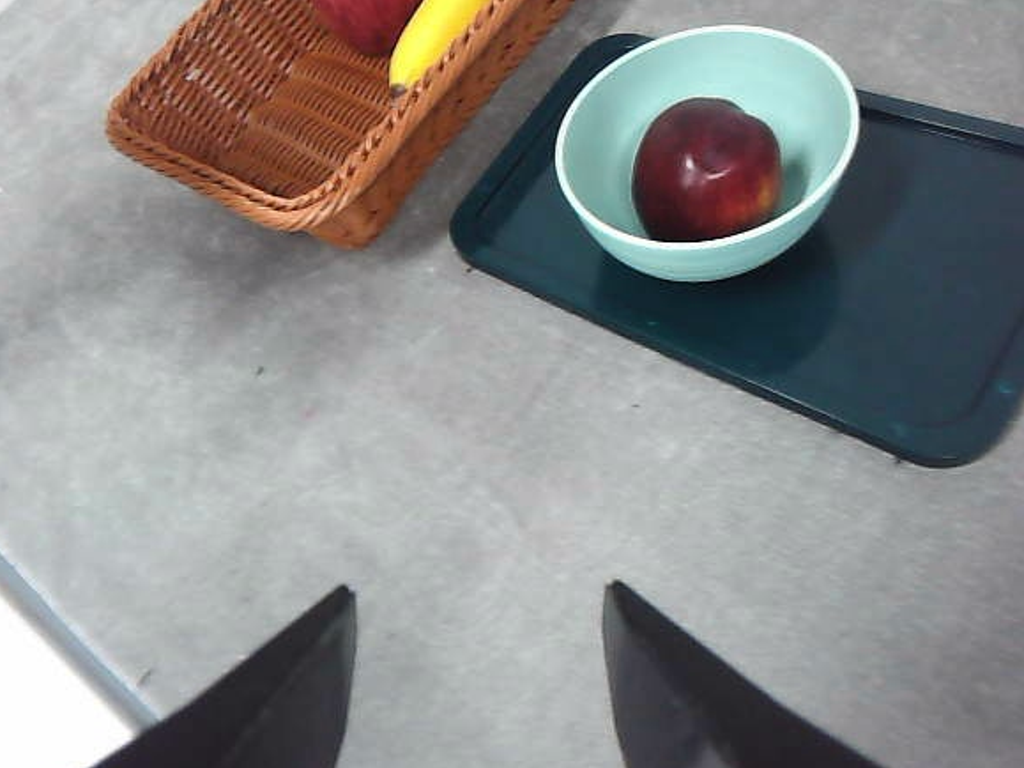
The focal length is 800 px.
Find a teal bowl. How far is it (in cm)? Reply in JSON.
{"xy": [706, 261], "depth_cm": 31.5}
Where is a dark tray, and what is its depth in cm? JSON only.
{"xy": [888, 331], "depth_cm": 32.7}
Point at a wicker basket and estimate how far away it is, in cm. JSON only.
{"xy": [294, 131], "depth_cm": 48.9}
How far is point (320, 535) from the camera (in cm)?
36.4
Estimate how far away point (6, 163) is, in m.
0.580
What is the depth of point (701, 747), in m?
0.081
